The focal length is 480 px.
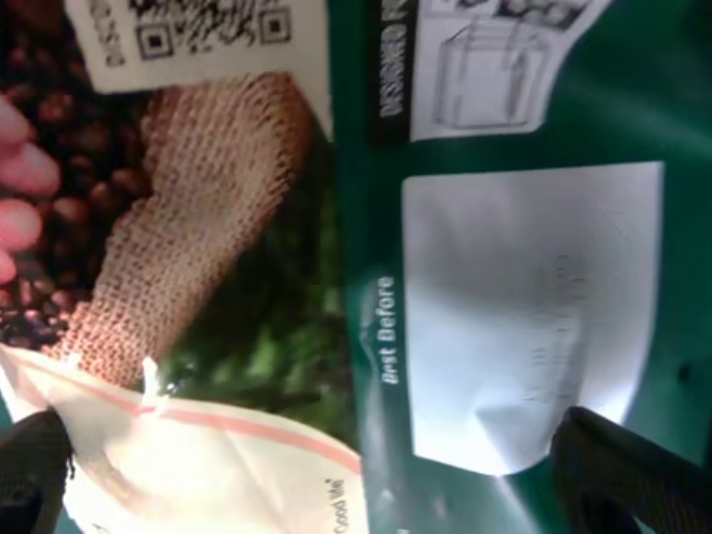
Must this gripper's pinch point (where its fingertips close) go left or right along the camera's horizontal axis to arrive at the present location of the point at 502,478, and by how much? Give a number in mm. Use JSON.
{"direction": "right", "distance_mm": 38}

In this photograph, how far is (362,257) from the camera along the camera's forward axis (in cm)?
8.4

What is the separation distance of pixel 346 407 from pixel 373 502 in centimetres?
2.8

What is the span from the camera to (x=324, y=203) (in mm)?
78

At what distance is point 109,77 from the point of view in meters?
0.061

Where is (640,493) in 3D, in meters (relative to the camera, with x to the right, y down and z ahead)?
(0.042, 0.034, 0.075)

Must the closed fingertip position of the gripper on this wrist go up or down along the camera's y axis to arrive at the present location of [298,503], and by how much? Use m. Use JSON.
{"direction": "down", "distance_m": 0.017}

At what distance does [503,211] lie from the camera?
0.273 feet

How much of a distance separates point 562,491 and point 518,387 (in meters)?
0.022

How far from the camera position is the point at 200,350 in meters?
0.082

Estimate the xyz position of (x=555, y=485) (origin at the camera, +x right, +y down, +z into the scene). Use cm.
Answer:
(4.0, 4.4, 10.0)

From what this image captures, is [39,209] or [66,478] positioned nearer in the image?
[39,209]

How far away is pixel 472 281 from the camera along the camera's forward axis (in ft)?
0.287

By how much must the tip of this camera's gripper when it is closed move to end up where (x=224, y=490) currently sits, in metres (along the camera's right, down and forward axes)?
(-0.019, 0.012, 0.002)

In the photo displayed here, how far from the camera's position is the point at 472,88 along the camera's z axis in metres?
0.074

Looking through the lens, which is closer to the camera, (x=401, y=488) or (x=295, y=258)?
(x=295, y=258)

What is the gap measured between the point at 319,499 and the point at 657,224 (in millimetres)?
85

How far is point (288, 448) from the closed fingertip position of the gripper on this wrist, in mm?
7

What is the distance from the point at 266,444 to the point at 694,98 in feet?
0.309

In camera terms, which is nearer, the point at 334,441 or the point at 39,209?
the point at 39,209

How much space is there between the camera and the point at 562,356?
0.094 meters

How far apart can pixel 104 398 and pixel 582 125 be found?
0.094 metres

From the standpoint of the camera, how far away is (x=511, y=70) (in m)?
0.073

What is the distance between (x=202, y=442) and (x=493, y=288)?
0.203 feet

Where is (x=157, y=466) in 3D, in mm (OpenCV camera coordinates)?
(-39, 40, 93)
